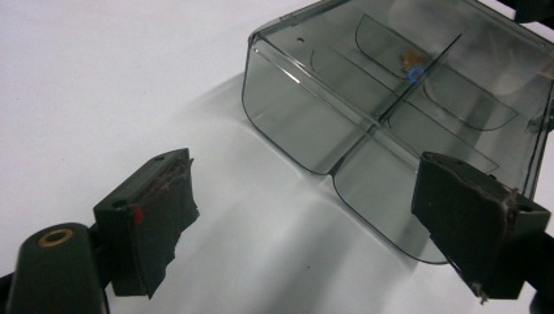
<question>Along the viewing direction, how far away is the box at (392, 84), in cm? Reply in plain English.</question>
<answer>Around 20.0 centimetres.</answer>
<question>depth from camera for the spot at pixel (247, 15)
Measure in cm. Reply in plain English.</question>
<answer>That's 21.4 centimetres.</answer>
<question>Measure the straight-line distance from the spot at pixel (188, 16) to the spot at pixel (139, 181). Measure in cm. Reply in plain English.</question>
<answer>Roughly 16.3 centimetres in a straight line.</answer>
<question>Looking at this photo, what's the depth of the spot at pixel (464, 109), in cm? Reply in plain English.</question>
<answer>That's 20.3 centimetres.</answer>
<question>Compute the depth of the spot at pixel (139, 181) in camera coordinates. Measure in cm. Reply in plain English.</question>
<answer>Depth: 7.5 centimetres.</answer>
